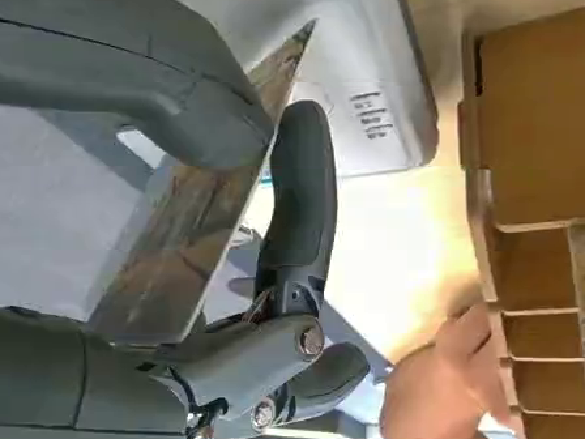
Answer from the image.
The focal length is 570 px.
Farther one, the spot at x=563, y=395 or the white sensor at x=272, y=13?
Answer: The spot at x=563, y=395.
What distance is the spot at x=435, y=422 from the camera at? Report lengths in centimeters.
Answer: Around 47.3 cm.
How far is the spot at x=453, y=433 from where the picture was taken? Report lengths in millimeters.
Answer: Around 471 mm.
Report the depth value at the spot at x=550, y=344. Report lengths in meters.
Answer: Around 0.184 m.
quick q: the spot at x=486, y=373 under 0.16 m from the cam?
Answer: No.
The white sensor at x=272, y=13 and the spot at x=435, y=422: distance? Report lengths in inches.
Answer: Around 16.0 in.
